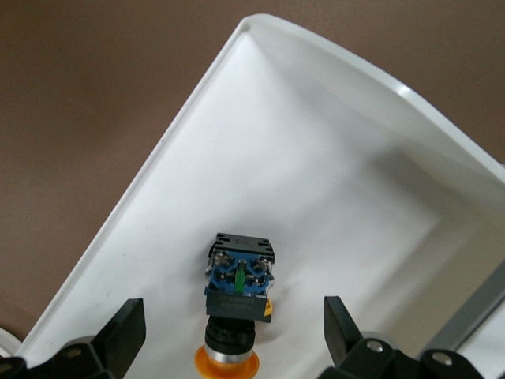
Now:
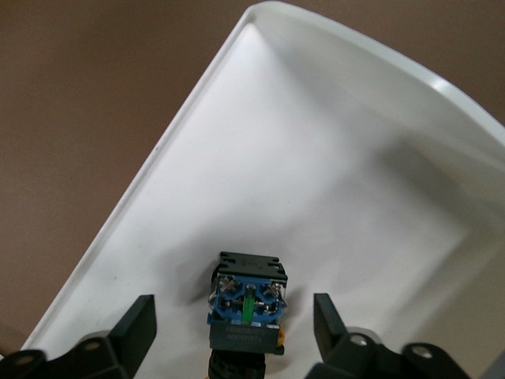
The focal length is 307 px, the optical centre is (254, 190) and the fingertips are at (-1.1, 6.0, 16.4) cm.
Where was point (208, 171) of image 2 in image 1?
[208, 162]
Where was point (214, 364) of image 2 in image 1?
[209, 329]
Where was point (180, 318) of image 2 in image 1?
[180, 288]
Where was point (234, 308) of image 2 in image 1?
[227, 280]
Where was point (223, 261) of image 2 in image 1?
[219, 240]
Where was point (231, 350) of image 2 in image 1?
[225, 317]
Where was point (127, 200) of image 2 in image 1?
[135, 186]
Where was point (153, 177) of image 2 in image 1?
[159, 165]
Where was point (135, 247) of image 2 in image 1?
[142, 227]
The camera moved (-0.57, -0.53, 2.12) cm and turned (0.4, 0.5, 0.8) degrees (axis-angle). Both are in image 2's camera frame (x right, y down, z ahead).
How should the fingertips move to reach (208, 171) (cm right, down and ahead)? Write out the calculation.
In image 1: (208, 162)
Lens distortion: small
With the camera's turn undone = (208, 162) rotated by (-0.4, -0.5, -0.8) degrees = (205, 165)
Disparity in y = 165 − 171 = -6 px, too small to triangulate
Depth by eye ≈ 15.4 cm
Right of the camera = (x − centre x) × depth ÷ focal length = (208 − 254) × 15.4 ÷ 307 = -2.3 cm
Down from the camera = (y − centre y) × depth ÷ focal length = (171 − 190) × 15.4 ÷ 307 = -1.0 cm
Offset = (right, down, depth) − fingertips = (-2.3, -1.0, 15.4) − (-1.1, 6.0, 16.4) = (-1.2, -7.0, -1.0) cm
Between the fingers? no
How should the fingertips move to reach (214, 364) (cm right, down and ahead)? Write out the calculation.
In image 1: (209, 329)
Lens distortion: small
With the camera's turn undone = (209, 329) rotated by (-0.4, -0.5, -0.8) degrees = (208, 332)
Disparity in y = 332 − 364 = -32 px
Pixels from centre = 332 − 190 = 142 px
Depth = (focal length × move down − pixels from centre × move ahead) ÷ disparity = (307 × (-0.53) − 142 × 2.12) ÷ (-32) = (-162.71 − 301.04) ÷ (-32) = -463.75 ÷ (-32) = 14.5 cm
Right of the camera = (x − centre x) × depth ÷ focal length = (214 − 254) × 14.5 ÷ 307 = -1.9 cm
Down from the camera = (y − centre y) × depth ÷ focal length = (364 − 190) × 14.5 ÷ 307 = 8.2 cm
Offset = (right, down, depth) − fingertips = (-1.9, 8.2, 14.5) − (-1.1, 6.0, 16.4) = (-0.8, 2.2, -1.9) cm
Between the fingers? no
